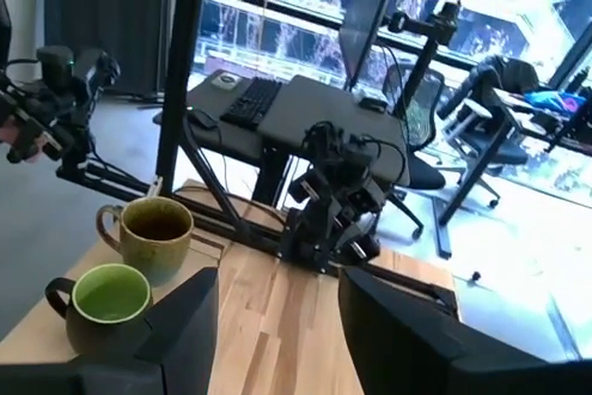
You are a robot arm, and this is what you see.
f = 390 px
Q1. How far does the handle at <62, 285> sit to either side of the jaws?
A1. Roughly 23.0 cm to the left.

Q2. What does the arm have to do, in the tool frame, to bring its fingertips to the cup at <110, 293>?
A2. You'd move 18.6 cm to the left, 21.0 cm down and 33.2 cm forward.

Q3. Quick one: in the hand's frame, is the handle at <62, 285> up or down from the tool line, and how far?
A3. Move 18.1 cm down.

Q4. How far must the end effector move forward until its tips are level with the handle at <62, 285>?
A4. 30.3 cm or so.

